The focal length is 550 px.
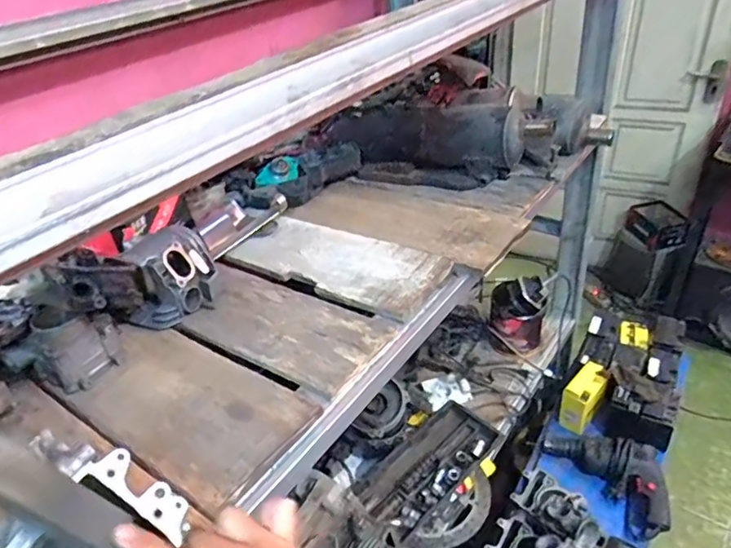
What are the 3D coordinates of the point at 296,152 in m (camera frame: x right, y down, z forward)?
(-0.147, -0.260, 1.172)

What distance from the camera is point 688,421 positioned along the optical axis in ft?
5.58

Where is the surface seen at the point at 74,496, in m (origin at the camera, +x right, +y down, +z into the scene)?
(-0.203, 0.155, 0.384)

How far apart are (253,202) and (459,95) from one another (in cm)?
44.1

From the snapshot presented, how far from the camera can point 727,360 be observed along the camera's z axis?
180.1 centimetres

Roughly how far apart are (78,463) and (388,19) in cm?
47.8

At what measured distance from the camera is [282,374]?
2.318ft

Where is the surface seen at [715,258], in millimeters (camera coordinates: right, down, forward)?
(1130, -49, 1781)

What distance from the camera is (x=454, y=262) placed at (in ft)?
2.74

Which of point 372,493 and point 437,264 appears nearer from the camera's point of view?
point 437,264

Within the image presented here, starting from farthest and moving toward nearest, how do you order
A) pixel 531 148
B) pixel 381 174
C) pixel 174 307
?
pixel 381 174
pixel 531 148
pixel 174 307

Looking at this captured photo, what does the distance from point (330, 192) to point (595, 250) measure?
5.283ft

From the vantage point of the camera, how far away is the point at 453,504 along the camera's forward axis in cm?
112.1

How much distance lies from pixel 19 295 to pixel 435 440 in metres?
0.92

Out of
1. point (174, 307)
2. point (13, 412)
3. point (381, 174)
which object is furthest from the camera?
point (381, 174)

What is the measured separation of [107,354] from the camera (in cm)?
73.4

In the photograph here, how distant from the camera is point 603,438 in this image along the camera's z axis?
4.081ft

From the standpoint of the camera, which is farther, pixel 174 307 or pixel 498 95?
pixel 498 95

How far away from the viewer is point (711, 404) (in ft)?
5.69

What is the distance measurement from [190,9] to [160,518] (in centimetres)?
77.1

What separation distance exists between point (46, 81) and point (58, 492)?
0.67 metres

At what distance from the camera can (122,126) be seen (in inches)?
13.73

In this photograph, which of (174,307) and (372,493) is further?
(372,493)
